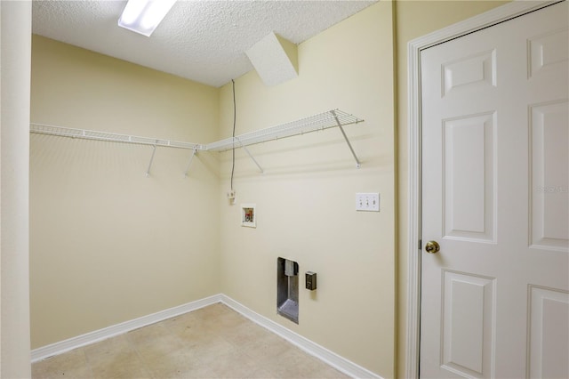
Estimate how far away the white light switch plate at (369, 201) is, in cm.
174.4
